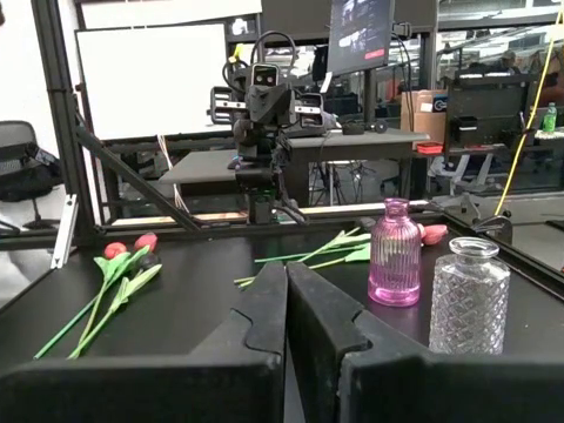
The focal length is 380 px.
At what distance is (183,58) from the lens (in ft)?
10.139

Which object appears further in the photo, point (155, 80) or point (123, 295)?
point (155, 80)

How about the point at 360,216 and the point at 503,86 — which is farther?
the point at 503,86

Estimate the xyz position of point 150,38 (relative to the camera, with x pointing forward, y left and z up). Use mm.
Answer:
(3016, 1066, 1408)

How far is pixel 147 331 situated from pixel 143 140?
121.89 inches

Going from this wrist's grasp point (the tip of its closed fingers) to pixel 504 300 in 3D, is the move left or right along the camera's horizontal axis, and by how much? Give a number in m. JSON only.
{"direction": "right", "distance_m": 0.165}

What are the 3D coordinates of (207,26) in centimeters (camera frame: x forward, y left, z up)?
(308.5, 61.6, 151.9)

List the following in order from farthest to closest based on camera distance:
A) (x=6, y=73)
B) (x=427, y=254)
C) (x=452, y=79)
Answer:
(x=6, y=73) > (x=452, y=79) > (x=427, y=254)

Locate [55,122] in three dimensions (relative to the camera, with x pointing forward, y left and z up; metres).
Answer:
(0.666, 0.414, 0.162)

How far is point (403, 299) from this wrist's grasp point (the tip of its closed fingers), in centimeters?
39.5

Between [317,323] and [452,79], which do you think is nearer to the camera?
[317,323]

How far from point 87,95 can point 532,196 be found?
414.9 centimetres

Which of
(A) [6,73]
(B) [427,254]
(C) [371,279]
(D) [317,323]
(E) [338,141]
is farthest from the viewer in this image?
(A) [6,73]

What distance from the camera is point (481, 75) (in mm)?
2171

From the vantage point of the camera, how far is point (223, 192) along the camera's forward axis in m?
1.107

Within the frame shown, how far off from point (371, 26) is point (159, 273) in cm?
92.3

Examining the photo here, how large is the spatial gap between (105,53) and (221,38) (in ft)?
3.135

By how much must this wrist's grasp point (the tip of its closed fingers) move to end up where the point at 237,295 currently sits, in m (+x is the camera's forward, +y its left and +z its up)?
(0.408, 0.064, -0.096)

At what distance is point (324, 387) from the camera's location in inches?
2.69

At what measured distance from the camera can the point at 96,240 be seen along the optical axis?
2.411 feet

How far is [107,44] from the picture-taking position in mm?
2980

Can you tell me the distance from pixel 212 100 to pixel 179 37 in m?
2.875

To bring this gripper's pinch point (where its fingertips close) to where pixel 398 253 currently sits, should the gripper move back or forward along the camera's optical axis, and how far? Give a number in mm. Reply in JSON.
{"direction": "forward", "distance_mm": 352}

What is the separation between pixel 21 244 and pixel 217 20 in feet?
9.551

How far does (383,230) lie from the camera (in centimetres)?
47.6

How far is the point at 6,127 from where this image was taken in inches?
118.66

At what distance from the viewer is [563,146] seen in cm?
244.5
